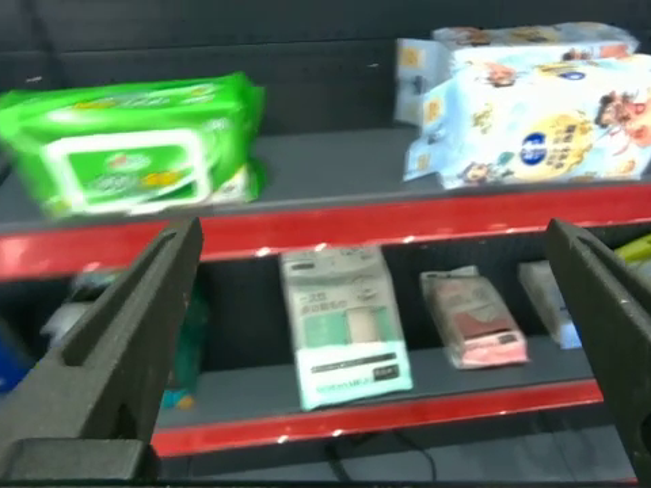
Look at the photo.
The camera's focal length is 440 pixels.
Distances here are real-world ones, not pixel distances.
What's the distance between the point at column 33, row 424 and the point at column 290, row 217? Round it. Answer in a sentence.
I get 0.35 m.
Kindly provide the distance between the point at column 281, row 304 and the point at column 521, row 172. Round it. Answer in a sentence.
That's roughly 0.52 m.
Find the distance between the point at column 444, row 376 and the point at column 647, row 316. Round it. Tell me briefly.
Best guess: 0.68 m.
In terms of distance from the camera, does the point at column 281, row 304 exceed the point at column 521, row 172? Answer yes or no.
yes
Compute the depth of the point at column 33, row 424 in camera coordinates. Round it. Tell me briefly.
Looks like 0.07 m.
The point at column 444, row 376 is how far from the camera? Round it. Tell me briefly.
Somewhere near 0.73 m.
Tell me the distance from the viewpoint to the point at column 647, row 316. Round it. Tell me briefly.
Approximately 0.09 m.
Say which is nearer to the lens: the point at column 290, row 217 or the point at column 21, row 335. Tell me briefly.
The point at column 290, row 217, I think.
